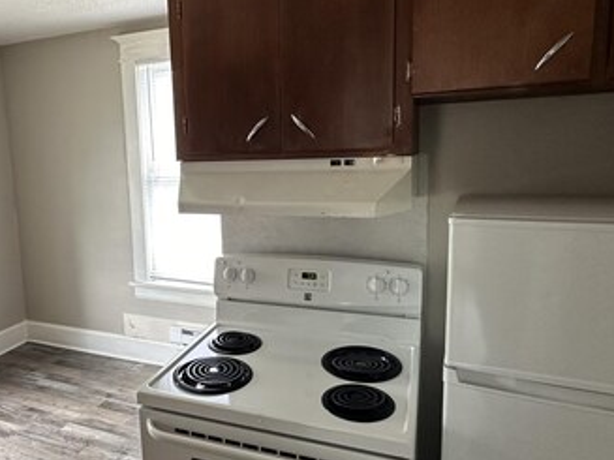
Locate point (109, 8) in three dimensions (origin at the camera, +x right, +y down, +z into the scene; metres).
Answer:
(-1.25, -1.39, 2.90)

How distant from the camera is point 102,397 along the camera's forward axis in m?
3.13

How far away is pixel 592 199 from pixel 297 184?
35.9 inches

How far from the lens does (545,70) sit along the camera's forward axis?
1.41 meters

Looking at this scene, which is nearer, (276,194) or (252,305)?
(276,194)

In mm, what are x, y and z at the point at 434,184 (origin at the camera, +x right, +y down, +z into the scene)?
(450, -170, 1929)

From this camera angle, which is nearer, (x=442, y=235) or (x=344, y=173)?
(x=344, y=173)

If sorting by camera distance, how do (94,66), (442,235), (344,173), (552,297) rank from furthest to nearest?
1. (94,66)
2. (442,235)
3. (344,173)
4. (552,297)

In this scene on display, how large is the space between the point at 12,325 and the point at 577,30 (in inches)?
165

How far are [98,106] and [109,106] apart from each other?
0.10 meters

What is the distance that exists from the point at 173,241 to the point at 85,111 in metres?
1.18

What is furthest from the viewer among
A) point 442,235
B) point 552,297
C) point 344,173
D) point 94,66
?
point 94,66

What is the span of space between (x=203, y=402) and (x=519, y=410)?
817 mm

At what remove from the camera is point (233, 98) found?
166 cm

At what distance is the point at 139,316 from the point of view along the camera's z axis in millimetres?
3621

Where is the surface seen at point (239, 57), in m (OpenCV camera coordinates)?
(-0.24, -0.59, 1.64)

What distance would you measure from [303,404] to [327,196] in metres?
0.64

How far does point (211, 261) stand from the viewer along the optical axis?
3.44m

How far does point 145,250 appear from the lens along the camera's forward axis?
139 inches

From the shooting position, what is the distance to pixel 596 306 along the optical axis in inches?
50.0

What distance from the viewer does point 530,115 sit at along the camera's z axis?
181 cm

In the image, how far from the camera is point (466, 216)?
1338 mm

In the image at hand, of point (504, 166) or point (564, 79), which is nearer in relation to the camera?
point (564, 79)
